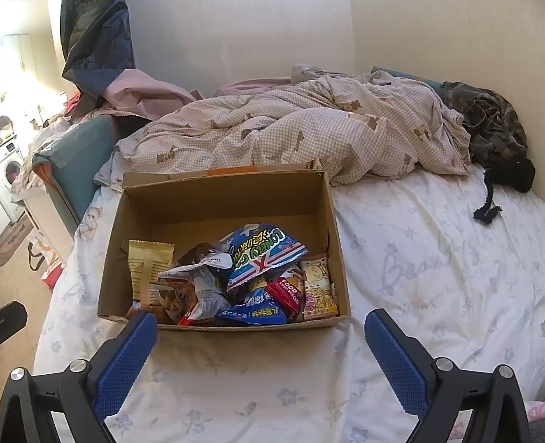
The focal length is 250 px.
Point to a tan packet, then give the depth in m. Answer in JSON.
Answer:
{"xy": [146, 262], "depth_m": 0.272}

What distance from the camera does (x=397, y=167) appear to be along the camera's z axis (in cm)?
53.7

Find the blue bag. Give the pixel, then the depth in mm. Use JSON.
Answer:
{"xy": [266, 249], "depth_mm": 302}

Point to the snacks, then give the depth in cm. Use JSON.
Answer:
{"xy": [238, 279], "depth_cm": 28.8}

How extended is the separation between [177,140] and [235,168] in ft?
1.075

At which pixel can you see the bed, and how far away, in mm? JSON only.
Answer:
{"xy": [435, 262], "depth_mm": 343}

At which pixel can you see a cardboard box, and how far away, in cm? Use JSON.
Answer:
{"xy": [226, 197], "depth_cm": 35.1}

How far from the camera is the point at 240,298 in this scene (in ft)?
0.930

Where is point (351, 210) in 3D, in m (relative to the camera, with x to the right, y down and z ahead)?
(0.154, -0.022, 0.477)

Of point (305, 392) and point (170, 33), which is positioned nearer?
point (305, 392)

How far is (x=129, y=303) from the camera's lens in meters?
0.292

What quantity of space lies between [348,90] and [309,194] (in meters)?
0.471

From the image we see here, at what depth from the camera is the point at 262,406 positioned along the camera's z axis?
221 mm

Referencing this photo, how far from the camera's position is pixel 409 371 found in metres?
0.064

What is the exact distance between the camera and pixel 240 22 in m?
1.253

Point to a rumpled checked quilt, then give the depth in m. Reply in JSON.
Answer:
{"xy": [312, 130], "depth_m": 0.521}

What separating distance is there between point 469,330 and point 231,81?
5.648 feet

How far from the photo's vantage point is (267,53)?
1.412 metres

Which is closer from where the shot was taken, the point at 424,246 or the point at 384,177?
the point at 424,246

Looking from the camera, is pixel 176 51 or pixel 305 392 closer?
pixel 305 392

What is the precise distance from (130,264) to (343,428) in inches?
11.89

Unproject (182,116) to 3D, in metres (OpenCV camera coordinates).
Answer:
(-0.285, -0.343, 0.730)

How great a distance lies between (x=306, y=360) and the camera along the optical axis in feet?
0.869
